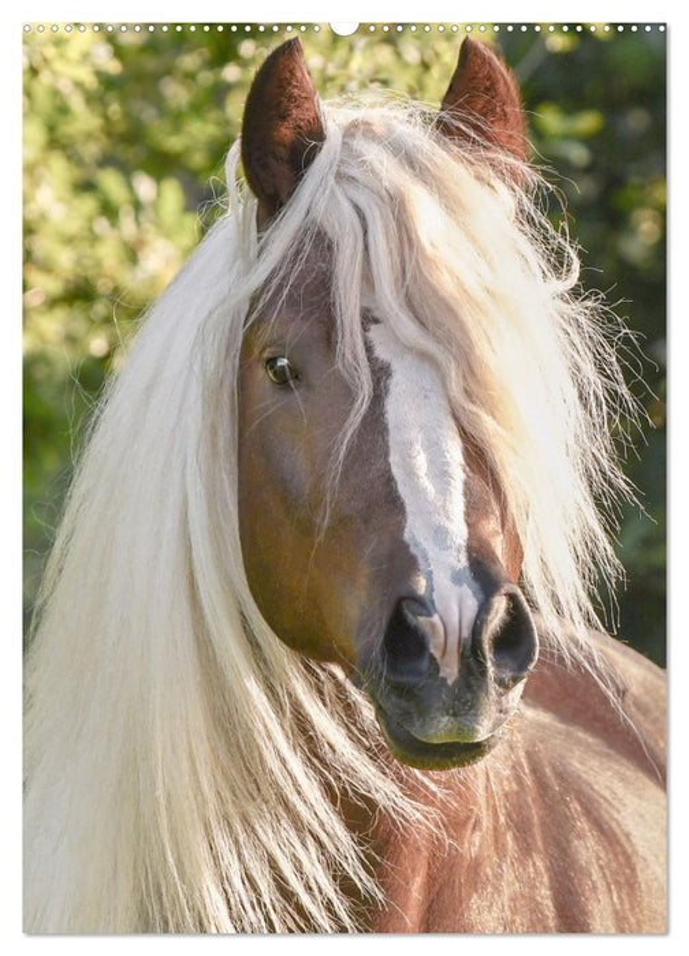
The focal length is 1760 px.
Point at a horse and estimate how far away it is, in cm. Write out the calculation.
Location: (353, 557)
Edge pixels: (305, 926), (469, 38)
Apparent size = sqrt((469 - 305)^2 + (926 - 38)^2) = 903 px
Real size: about 90.0 cm
Depth = focal length * real size / apparent size = 1760 * 90.0 / 903 = 175.4 cm
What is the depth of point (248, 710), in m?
1.744
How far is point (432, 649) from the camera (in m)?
1.528
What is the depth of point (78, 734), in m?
1.816
